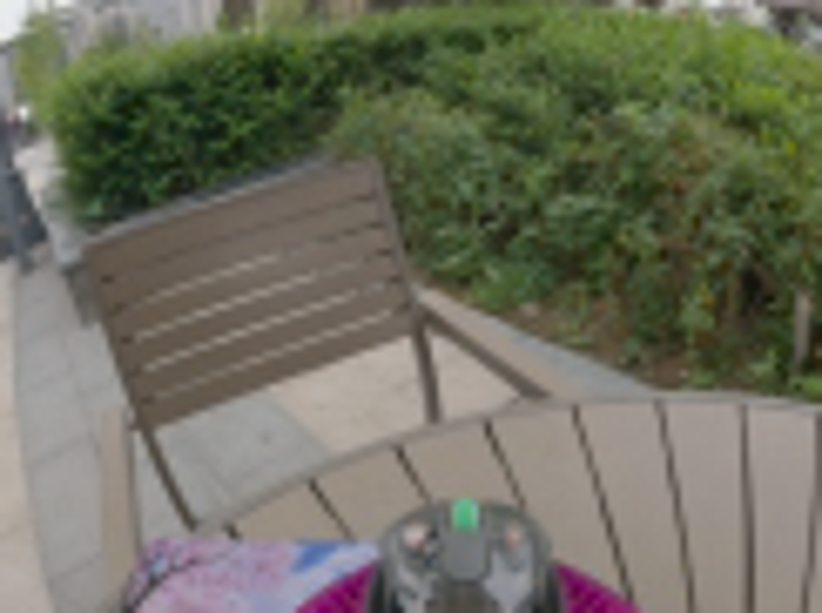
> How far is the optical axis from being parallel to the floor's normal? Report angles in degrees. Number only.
63
